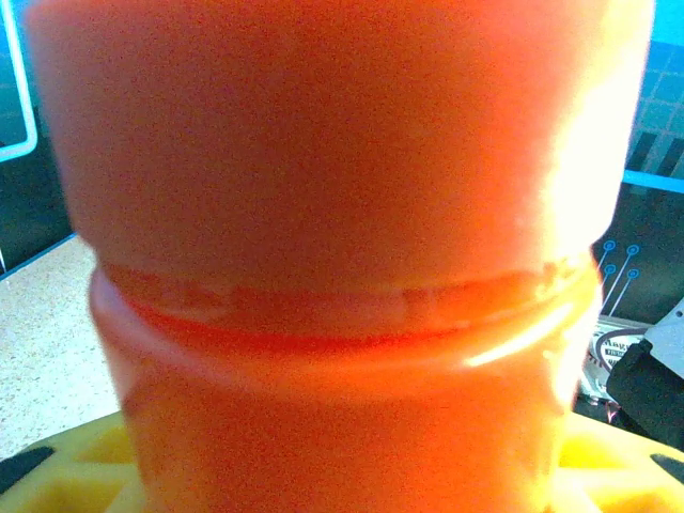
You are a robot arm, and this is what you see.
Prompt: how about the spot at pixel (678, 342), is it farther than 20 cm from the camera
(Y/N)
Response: Y.

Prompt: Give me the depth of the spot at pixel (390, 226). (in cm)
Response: 4.6

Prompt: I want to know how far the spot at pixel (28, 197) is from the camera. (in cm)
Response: 59.5

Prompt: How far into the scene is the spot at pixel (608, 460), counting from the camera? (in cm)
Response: 6.5

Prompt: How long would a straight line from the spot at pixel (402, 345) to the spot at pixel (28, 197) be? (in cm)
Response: 71.9

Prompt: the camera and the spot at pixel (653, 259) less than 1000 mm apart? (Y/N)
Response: Y.

